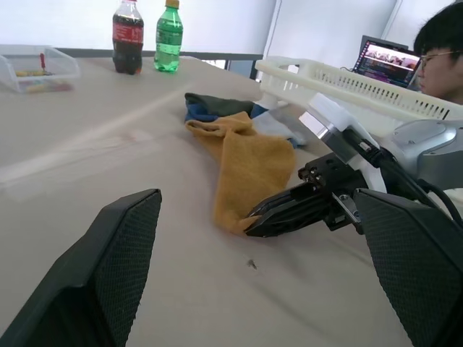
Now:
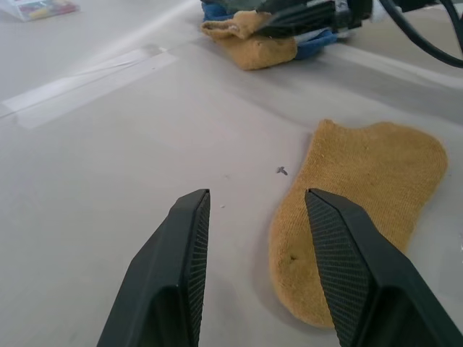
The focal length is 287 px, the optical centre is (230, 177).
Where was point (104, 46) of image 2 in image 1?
[94, 127]
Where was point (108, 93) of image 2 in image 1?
[96, 174]
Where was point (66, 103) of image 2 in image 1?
[54, 179]
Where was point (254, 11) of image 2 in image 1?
[232, 119]
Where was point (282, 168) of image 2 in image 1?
[251, 261]
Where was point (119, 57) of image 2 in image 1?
[107, 139]
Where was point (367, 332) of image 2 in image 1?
on the gripper
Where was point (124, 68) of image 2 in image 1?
[112, 150]
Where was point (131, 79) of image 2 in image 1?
[118, 162]
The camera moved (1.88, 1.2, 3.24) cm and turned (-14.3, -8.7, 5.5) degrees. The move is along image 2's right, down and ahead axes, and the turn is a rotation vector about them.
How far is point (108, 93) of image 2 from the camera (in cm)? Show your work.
Match in image 1: (96, 174)
Lens distortion: small
Corrected for the turn = (96, 174) rotated by (14.3, 8.7, -5.5) degrees = (140, 114)
Disparity in x = 140 - 108 = 32 px
Pixels from centre = 140 - 230 = -90 px
Depth = (focal length * move right - pixels from centre * move ahead) / disparity = (287 * 1.88 - (-90) * 3.24) / 32 = (539.56 - (-291.6)) / 32 = 831.16 / 32 = 26.0 cm
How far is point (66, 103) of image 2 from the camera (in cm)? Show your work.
Match in image 1: (54, 179)
Lens distortion: small
Corrected for the turn = (54, 179) rotated by (14.3, 8.7, -5.5) degrees = (104, 123)
Disparity in x = 104 - 66 = 38 px
Pixels from centre = 104 - 230 = -126 px
Depth = (focal length * move right - pixels from centre * move ahead) / disparity = (287 * 1.88 - (-126) * 3.24) / 38 = (539.56 - (-408.24)) / 38 = 947.8 / 38 = 24.9 cm
